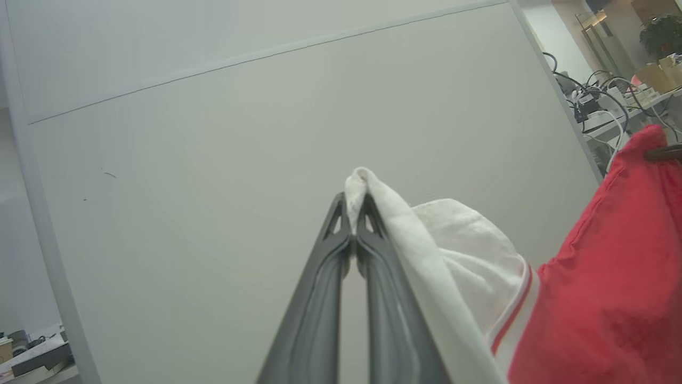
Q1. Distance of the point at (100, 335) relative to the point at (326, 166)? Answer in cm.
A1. I get 51 cm.

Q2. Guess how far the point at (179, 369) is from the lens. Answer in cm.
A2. 44 cm.

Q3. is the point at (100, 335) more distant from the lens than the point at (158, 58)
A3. No

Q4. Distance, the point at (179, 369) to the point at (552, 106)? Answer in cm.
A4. Just about 102 cm.

